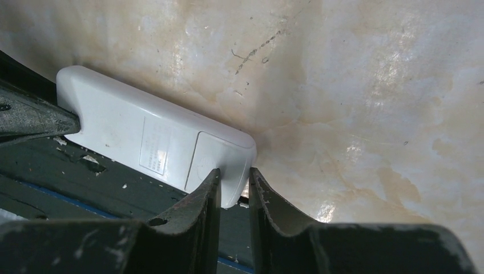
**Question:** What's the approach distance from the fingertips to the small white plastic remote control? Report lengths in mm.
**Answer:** 16 mm.

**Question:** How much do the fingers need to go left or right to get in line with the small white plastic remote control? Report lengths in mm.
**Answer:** 43 mm to the left.

